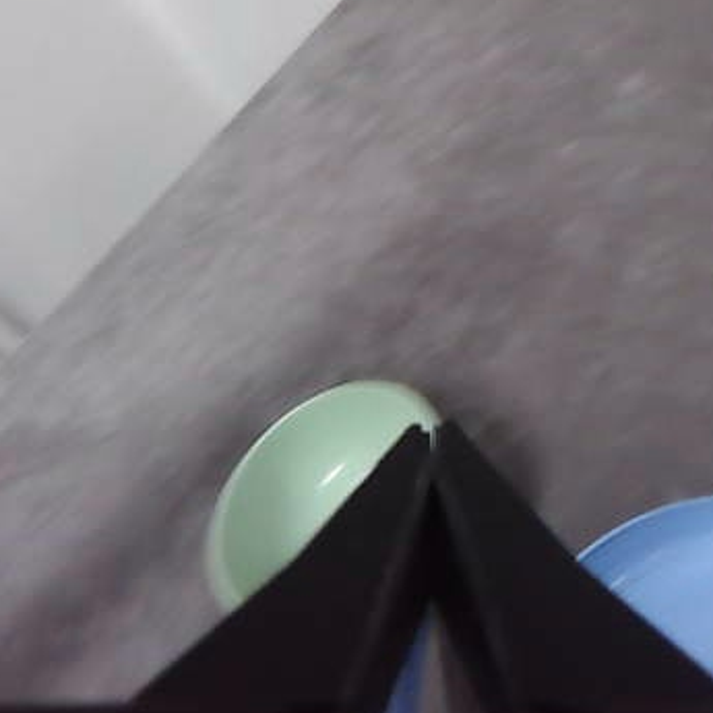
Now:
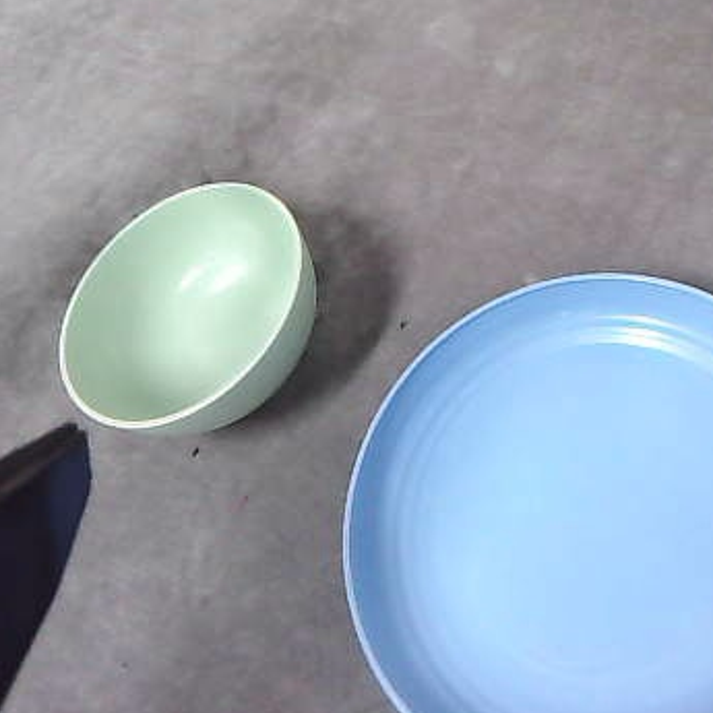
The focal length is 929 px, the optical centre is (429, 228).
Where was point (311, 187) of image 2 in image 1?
[450, 384]
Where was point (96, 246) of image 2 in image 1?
[246, 436]
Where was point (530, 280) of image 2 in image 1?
[675, 493]
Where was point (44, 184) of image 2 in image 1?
[198, 374]
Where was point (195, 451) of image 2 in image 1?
hidden
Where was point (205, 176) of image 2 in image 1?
[350, 371]
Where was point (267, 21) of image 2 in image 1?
[408, 223]
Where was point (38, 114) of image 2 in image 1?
[195, 306]
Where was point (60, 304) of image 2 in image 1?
[211, 491]
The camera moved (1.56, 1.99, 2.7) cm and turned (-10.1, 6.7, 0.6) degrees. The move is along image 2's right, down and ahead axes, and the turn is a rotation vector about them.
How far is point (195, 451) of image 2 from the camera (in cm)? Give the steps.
In image 1: hidden, so can't triangulate
Depth by eye ≈ 47.4 cm
